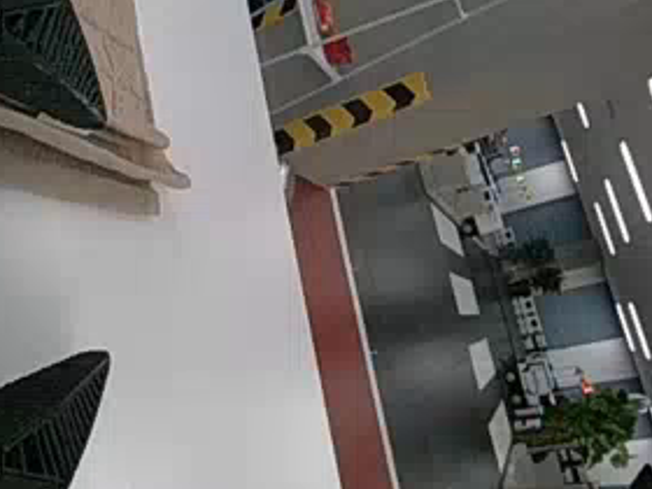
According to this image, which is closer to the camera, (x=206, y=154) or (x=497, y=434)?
(x=206, y=154)

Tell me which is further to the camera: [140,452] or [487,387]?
[487,387]

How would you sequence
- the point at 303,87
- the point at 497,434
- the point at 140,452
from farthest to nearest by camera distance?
the point at 497,434
the point at 303,87
the point at 140,452

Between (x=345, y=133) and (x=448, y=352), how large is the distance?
3.476m

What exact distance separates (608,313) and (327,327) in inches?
464.22

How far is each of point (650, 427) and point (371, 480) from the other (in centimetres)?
1057.2

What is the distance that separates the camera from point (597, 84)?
2357 mm

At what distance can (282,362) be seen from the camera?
0.394 metres

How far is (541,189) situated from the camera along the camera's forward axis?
12.290 meters

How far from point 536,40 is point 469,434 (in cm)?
414.5

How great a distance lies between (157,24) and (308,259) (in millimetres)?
2352

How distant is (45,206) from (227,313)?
14.4cm

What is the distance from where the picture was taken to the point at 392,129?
235.4 centimetres

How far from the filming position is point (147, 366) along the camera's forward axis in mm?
267

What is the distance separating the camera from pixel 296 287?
1.471 ft

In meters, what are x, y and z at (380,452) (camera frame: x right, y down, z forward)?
(0.308, 1.191, 2.918)

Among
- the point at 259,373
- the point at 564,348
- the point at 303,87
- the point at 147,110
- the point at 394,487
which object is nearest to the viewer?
the point at 147,110

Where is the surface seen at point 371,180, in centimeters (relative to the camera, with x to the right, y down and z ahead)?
(37.7, -54.6, 432.1)

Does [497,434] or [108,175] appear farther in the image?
[497,434]

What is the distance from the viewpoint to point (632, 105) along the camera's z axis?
6.609m

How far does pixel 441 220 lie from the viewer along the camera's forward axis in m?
7.195

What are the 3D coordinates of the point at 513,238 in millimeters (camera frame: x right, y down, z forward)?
(4751, -154, 13117)

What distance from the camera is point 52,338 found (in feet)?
0.719
